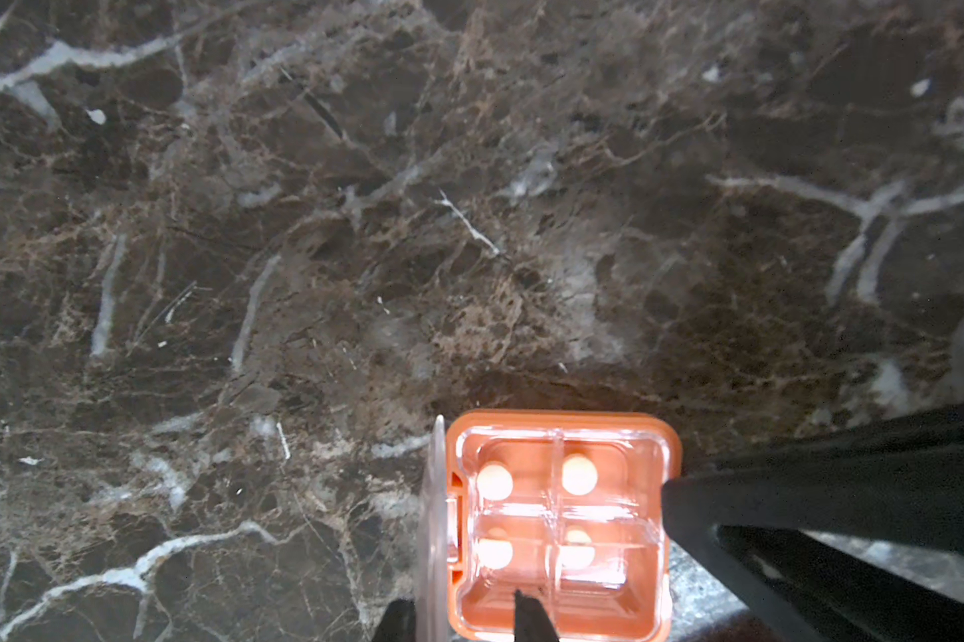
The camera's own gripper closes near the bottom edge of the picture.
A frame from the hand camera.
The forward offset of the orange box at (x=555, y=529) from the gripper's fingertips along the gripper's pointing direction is 1.6 inches.
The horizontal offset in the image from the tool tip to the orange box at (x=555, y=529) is 1.1 inches to the right.
